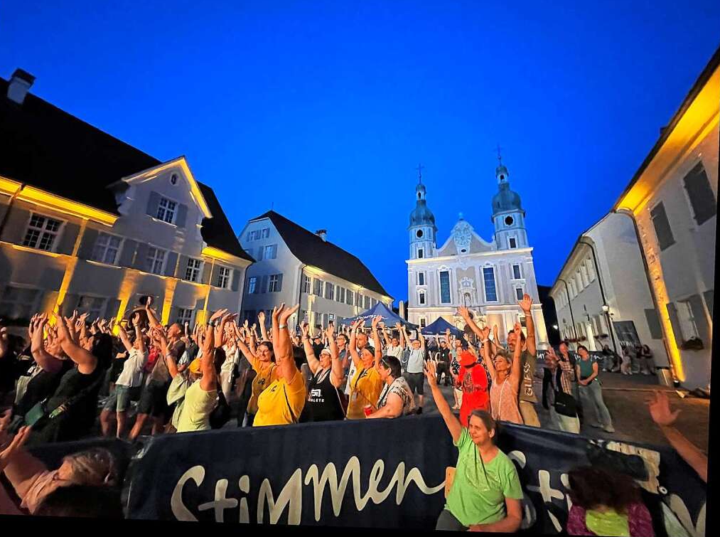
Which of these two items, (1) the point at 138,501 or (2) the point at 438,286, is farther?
(2) the point at 438,286

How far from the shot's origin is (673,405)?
3.94 meters

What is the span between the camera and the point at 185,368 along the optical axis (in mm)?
4332

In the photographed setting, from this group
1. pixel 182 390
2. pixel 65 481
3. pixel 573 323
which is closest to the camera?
pixel 65 481

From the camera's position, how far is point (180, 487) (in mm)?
2221

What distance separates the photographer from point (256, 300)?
17.5 meters

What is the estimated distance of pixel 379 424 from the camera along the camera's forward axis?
2.50m

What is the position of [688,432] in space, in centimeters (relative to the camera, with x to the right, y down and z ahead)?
(264, 132, 206)

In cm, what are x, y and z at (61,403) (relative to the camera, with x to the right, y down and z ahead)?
(-355, 161, 302)

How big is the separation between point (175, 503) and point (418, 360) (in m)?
4.61

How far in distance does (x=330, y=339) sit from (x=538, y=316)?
27.6ft

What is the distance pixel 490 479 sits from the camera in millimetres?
1835

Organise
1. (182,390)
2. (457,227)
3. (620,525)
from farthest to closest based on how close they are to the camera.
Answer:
(457,227)
(182,390)
(620,525)

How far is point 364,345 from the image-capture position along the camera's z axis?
4214 mm

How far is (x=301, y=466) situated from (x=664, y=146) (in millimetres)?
6496

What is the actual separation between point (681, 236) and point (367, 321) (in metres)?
9.83

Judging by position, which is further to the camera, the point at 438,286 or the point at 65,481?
the point at 438,286

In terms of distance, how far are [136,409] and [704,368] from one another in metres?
8.88

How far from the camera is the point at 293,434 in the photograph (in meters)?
2.41

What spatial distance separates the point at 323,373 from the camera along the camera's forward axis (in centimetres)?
324

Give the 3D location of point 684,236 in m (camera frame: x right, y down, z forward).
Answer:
(4.98, -0.49, 3.95)

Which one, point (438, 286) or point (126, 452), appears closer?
point (126, 452)

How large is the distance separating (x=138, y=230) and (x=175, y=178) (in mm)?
2325
